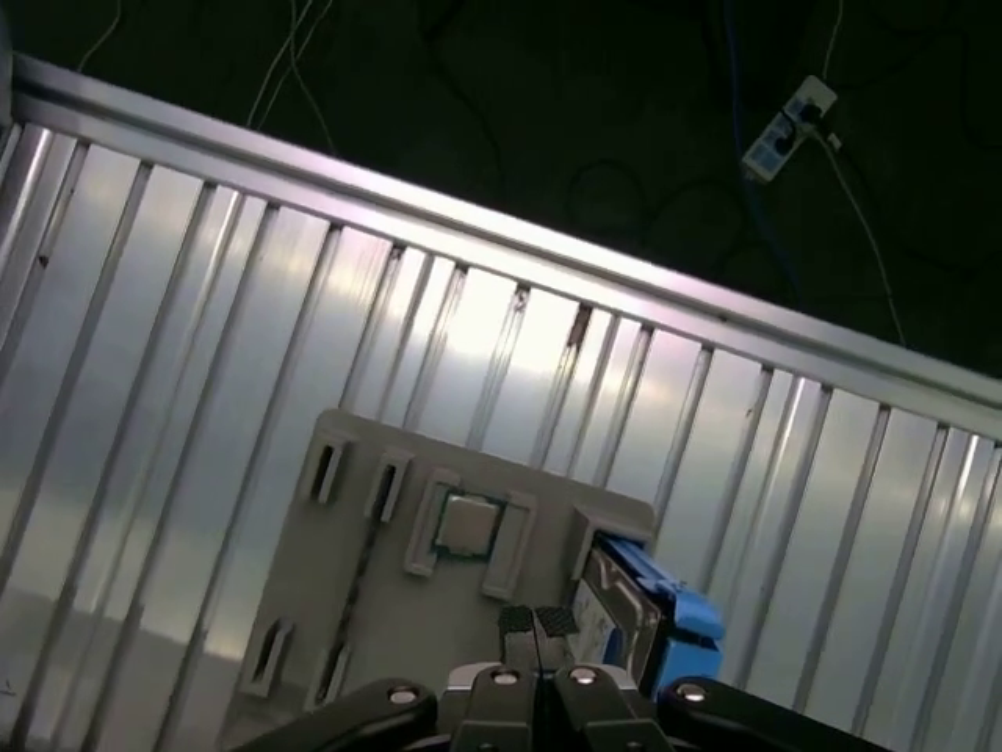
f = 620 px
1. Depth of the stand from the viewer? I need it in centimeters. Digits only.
36.1
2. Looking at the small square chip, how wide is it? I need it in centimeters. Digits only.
3.0
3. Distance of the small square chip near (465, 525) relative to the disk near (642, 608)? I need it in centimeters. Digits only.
14.0
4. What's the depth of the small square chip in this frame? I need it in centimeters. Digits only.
35.5
